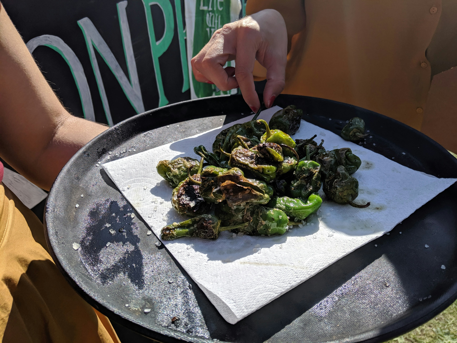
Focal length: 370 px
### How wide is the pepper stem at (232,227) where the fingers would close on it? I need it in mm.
3 mm

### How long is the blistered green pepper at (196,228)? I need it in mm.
74 mm

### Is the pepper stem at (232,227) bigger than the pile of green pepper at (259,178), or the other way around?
the pile of green pepper

